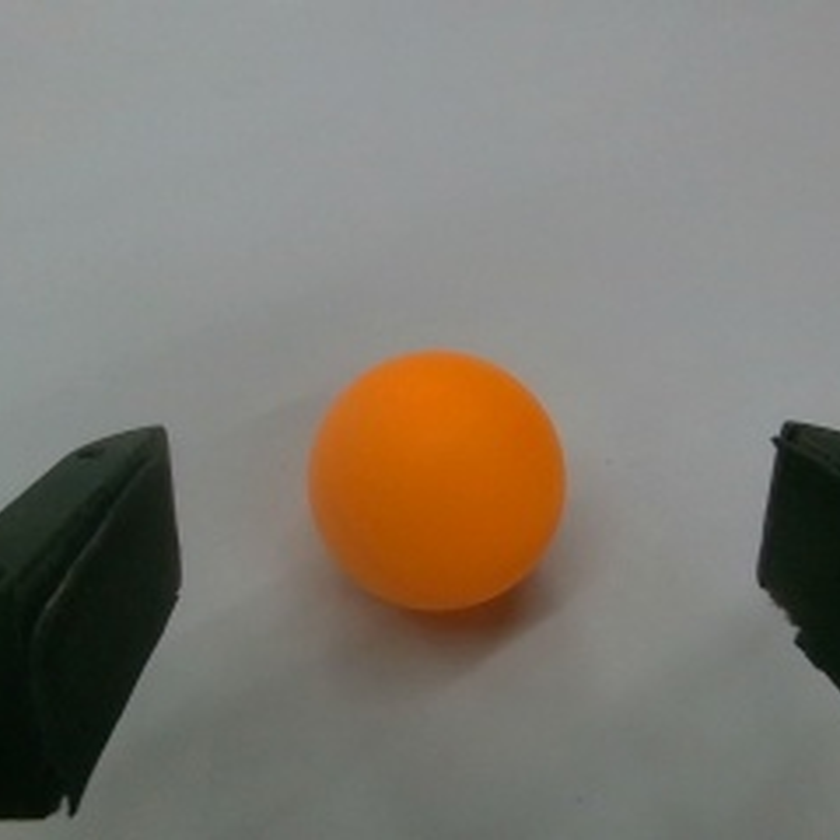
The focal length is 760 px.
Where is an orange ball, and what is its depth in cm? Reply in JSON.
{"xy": [439, 463], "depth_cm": 10.5}
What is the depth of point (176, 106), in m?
0.20
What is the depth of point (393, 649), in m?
0.12
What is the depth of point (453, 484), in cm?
10.5
